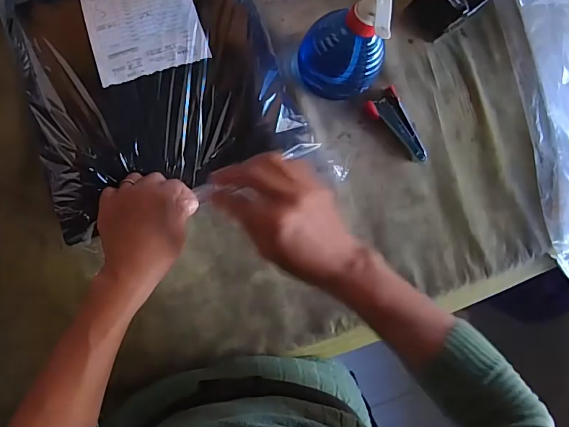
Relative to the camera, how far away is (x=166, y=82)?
15.71 inches

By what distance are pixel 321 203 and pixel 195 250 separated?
0.529 ft

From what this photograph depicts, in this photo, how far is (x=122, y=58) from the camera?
0.387 metres

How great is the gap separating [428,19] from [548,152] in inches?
9.62

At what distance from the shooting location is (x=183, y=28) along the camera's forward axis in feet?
1.310

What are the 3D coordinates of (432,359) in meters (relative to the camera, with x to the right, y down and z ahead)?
(0.123, 0.114, 0.330)

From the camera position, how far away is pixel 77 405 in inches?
10.52

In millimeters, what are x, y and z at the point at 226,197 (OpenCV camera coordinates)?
(-45, -12, 344)

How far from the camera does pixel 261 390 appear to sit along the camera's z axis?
37.2cm

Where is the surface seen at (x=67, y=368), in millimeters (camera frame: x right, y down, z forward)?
(-152, 111, 276)

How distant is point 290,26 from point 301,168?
0.220m

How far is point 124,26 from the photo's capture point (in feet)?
1.267

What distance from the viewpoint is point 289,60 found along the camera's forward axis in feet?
1.577

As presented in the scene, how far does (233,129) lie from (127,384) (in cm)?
30.0

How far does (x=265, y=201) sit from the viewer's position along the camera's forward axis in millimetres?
331

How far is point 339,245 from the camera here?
1.126ft
